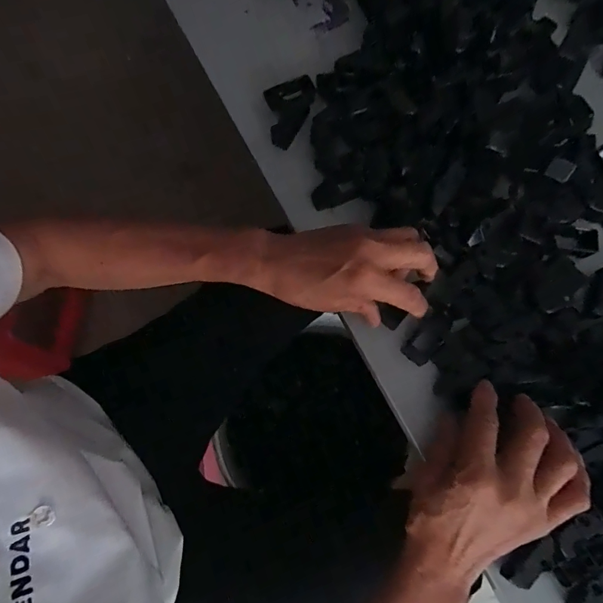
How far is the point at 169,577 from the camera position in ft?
1.194

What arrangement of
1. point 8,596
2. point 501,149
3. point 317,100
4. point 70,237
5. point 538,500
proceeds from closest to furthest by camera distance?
point 8,596
point 538,500
point 70,237
point 501,149
point 317,100

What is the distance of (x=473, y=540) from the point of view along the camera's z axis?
264 mm

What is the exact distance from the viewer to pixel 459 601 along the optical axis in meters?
0.265

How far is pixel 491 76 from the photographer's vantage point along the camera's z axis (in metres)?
0.383

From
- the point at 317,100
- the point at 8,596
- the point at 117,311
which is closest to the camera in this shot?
the point at 8,596

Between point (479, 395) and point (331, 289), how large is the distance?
0.135 metres

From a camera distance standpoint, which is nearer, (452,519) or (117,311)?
(452,519)

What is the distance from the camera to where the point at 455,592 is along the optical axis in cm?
26.5

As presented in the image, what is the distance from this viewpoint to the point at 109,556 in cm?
23.8

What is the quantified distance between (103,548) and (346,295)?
0.229 meters

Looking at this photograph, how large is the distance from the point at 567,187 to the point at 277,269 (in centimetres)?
26.7

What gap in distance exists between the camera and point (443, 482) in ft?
0.894

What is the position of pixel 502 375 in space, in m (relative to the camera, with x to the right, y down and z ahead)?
(0.162, 0.061, 0.327)

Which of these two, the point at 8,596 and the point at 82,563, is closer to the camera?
the point at 8,596

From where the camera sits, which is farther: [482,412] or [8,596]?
[482,412]

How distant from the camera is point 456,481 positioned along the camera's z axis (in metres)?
0.263

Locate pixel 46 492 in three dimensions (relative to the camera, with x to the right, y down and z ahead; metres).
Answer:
(-0.144, 0.108, 0.219)

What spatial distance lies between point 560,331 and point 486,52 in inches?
10.26

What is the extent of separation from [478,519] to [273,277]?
0.218 meters

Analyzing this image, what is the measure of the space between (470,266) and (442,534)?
211 mm

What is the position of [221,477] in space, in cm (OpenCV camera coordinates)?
(-10.4, 22.8, 50.7)

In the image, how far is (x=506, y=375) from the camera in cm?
32.7
